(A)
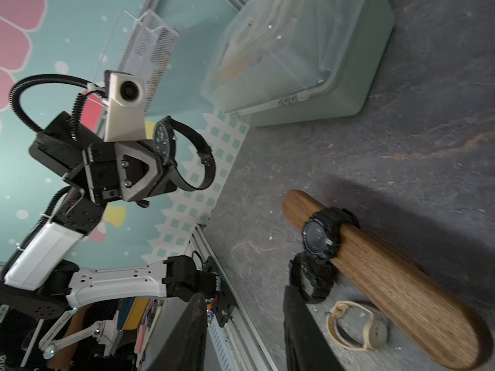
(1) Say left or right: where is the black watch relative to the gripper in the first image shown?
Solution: left
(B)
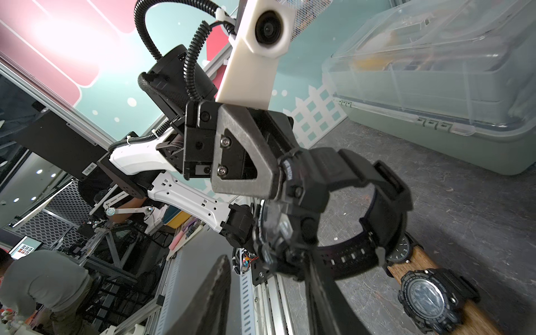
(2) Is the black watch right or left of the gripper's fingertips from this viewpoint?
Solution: right
